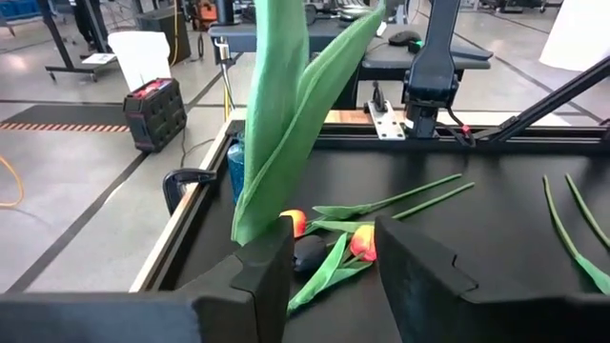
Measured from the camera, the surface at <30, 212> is 1664 millimeters away.
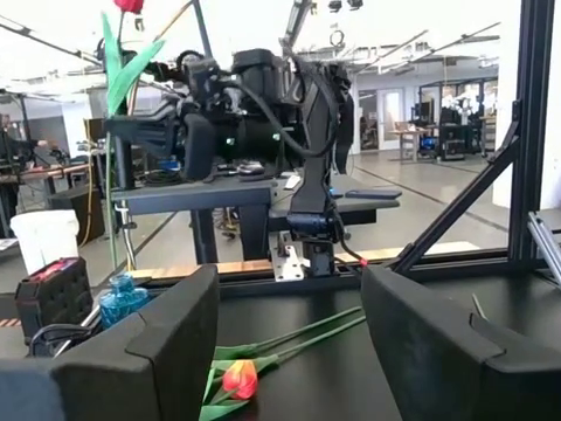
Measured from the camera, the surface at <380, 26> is 4670 millimeters away.
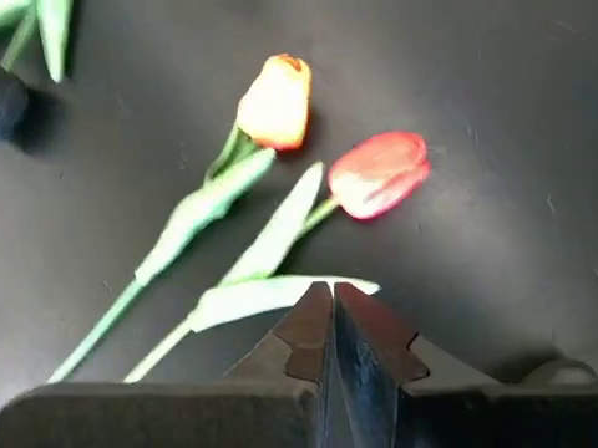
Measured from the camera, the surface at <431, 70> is 200 millimeters away.
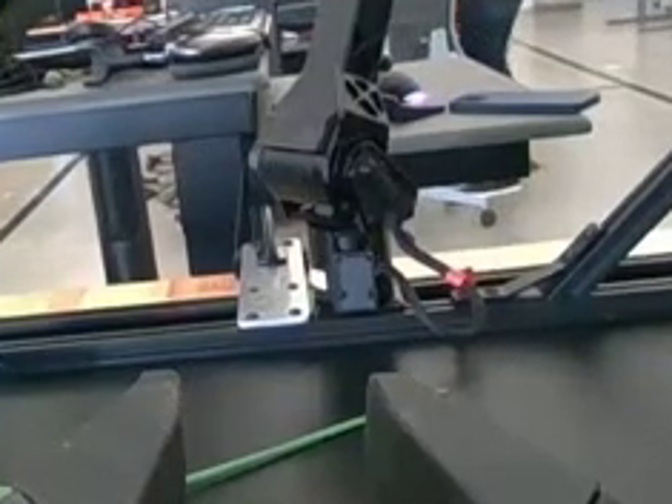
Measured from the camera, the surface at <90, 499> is 69 millimeters away.
